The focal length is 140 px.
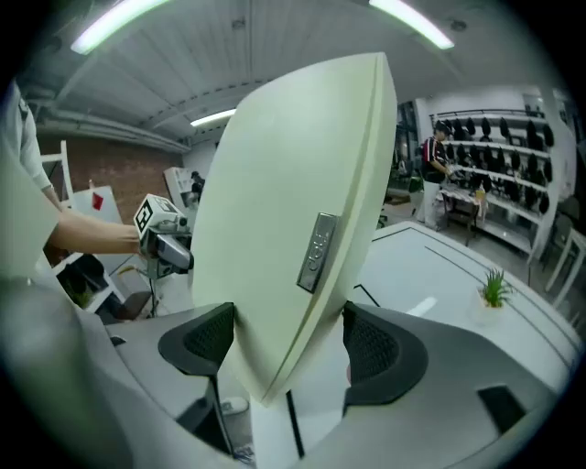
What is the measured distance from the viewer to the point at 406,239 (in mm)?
361

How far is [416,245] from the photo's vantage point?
1.060 ft

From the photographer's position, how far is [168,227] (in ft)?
0.71

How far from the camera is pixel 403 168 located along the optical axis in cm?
305.3

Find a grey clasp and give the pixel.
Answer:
(316, 252)

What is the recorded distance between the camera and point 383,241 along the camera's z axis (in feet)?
1.25

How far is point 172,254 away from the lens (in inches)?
6.72

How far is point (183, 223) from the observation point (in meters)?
0.25
